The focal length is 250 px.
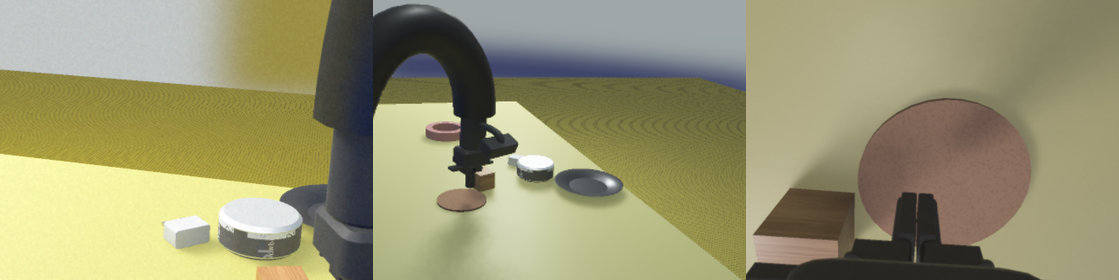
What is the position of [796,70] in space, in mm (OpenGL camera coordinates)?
(-65, 33, -113)

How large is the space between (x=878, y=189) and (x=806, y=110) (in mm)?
57

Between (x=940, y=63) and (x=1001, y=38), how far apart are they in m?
0.030

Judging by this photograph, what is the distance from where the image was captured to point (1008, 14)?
113mm

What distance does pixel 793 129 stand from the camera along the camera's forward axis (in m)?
0.123

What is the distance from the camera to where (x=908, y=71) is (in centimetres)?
11.8

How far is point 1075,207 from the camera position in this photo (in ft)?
0.517

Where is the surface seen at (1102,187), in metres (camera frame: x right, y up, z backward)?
(0.099, -0.028, -0.154)

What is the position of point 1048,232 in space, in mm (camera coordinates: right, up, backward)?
(74, -59, -164)

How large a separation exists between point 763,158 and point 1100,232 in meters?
0.210

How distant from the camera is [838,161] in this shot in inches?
5.21

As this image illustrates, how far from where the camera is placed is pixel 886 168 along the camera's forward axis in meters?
0.132

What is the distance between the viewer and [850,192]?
5.53 inches

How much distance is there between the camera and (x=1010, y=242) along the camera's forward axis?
0.165m

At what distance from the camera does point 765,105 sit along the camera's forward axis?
117 millimetres

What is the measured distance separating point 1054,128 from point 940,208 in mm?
76
